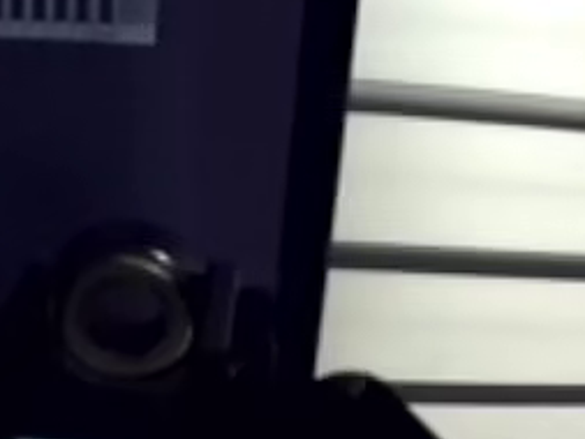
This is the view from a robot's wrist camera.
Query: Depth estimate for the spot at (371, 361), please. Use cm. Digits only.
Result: 28.6
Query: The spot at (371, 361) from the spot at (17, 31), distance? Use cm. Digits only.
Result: 15.1
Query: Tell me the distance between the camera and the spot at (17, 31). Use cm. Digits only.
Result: 22.9
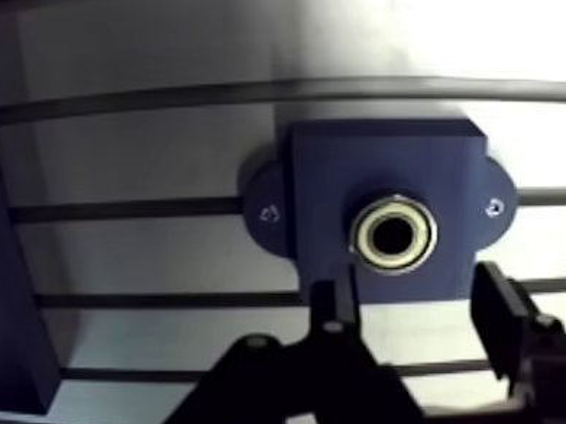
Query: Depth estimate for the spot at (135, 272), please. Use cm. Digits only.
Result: 26.1
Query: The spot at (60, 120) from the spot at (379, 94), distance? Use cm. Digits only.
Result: 13.8
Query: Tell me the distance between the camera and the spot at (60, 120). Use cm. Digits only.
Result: 22.8
